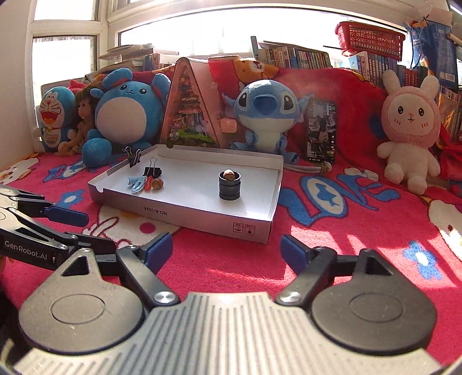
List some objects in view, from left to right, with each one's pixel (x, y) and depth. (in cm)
1. Doraemon plush toy: [56, 106], 51.4 cm
2. doll: [85, 105], 51.1 cm
3. Doraemon plush toy: [130, 113], 48.0 cm
4. black binder clip: [134, 159], 41.6 cm
5. black binder clip: [155, 172], 39.8 cm
6. black cylindrical container: [229, 190], 32.8 cm
7. white cardboard box lid: [235, 157], 45.3 cm
8. book: [254, 46], 51.5 cm
9. book: [262, 54], 53.2 cm
10. Doraemon plush toy: [268, 108], 42.2 cm
11. book: [320, 116], 48.3 cm
12. red plastic basket: [354, 38], 41.5 cm

